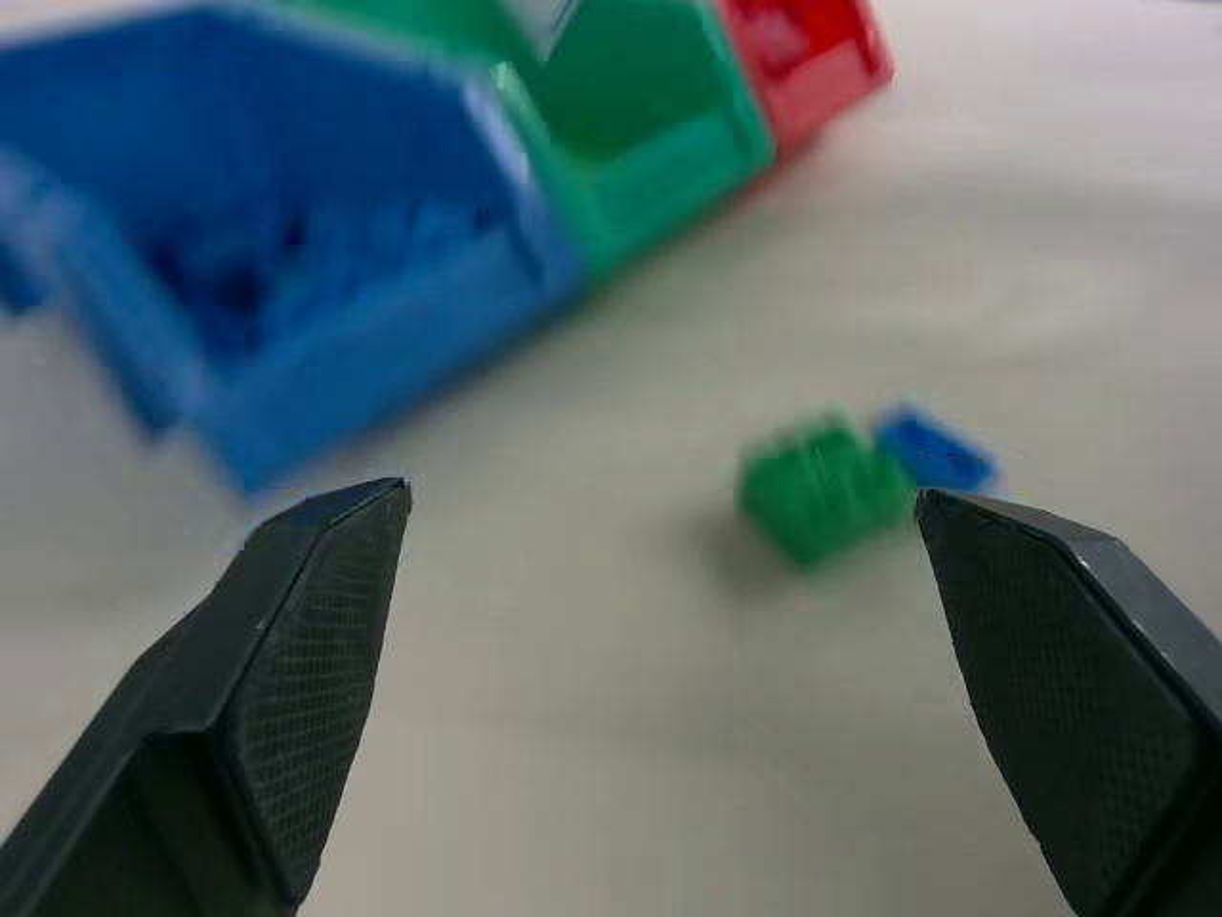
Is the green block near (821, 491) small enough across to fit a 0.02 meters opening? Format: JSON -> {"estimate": false}
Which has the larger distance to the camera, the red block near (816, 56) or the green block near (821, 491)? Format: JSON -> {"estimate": "red block"}
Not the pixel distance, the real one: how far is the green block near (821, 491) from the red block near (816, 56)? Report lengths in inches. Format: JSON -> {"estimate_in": 9.8}
